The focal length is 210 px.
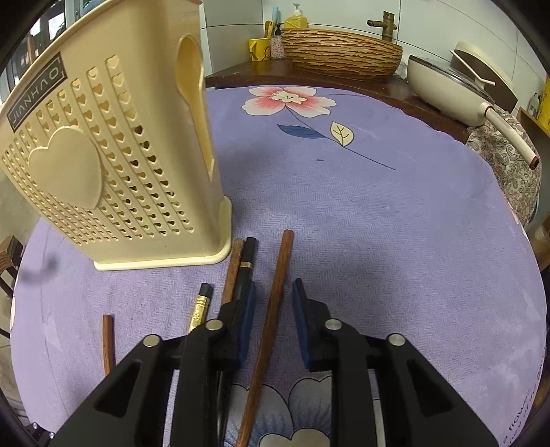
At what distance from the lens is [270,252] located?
0.472 ft

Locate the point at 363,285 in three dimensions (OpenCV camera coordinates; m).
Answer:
(0.058, 0.035, 0.126)

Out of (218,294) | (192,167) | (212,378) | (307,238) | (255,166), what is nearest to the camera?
(212,378)

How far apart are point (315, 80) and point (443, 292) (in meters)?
0.52

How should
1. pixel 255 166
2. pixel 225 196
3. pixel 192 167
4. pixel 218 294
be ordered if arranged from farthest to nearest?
1. pixel 255 166
2. pixel 225 196
3. pixel 218 294
4. pixel 192 167

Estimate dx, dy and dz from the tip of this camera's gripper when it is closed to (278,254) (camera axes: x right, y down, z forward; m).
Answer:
(0.002, -0.021, 0.012)

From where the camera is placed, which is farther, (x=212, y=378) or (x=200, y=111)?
(x=200, y=111)

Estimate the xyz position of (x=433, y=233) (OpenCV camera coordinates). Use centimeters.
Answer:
(13.6, 0.2, 14.3)

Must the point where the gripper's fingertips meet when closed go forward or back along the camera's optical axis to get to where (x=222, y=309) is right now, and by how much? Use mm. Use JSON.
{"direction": "back", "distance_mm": 35}

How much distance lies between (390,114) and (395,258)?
0.28 m

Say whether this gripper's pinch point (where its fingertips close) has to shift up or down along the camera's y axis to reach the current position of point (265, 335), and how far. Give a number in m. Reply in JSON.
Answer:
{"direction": "down", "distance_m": 0.023}

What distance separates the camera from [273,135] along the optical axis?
0.23 m

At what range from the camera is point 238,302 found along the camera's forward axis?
10.0cm

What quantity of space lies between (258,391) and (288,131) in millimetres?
255

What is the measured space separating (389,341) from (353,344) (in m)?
0.01

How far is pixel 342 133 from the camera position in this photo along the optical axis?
0.23 meters

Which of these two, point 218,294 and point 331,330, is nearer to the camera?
point 331,330

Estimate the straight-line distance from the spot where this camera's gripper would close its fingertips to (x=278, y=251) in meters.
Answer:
0.03

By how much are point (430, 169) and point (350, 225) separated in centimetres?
14.9

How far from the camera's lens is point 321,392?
90 mm

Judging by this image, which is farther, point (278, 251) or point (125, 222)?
point (278, 251)

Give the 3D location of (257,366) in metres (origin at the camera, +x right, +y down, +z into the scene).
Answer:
(-0.010, 0.075, 0.100)

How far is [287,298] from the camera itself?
4.92 inches

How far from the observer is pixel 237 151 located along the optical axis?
0.21m

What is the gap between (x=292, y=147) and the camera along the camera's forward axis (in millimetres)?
215

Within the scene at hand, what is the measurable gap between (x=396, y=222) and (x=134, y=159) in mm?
179

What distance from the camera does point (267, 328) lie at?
0.370 feet
